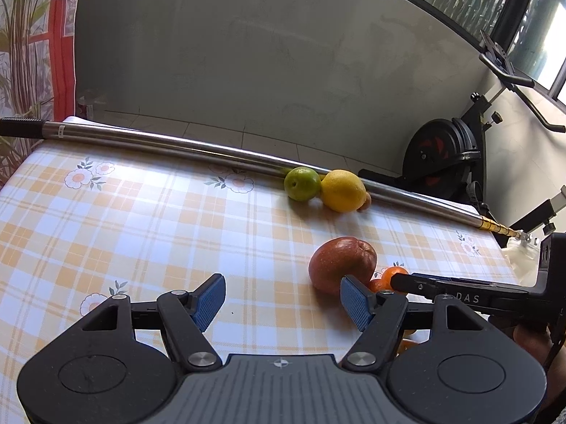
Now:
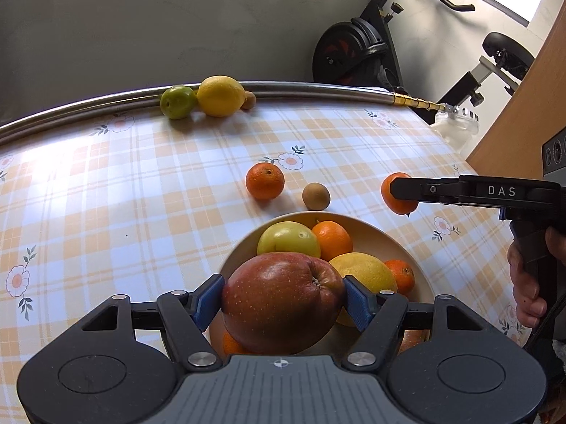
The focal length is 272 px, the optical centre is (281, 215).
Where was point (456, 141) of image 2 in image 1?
[520, 269]
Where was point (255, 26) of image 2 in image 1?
[362, 102]
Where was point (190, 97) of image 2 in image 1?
[316, 184]
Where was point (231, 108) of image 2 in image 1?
[350, 208]
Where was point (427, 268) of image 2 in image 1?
hidden
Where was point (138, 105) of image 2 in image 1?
[260, 170]
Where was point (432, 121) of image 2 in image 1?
[504, 245]
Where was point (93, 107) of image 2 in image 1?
[215, 153]
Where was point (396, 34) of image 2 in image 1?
[489, 143]
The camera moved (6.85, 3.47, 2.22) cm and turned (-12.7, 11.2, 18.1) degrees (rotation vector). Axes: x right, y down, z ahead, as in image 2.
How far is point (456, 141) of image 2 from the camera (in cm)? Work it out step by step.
In image 1: (520, 269)
Lens distortion: too large to triangulate
Depth ≈ 68.2 cm
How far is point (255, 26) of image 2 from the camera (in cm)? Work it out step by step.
In image 1: (362, 102)
Lens distortion: too large to triangulate
Depth ≈ 114.2 cm
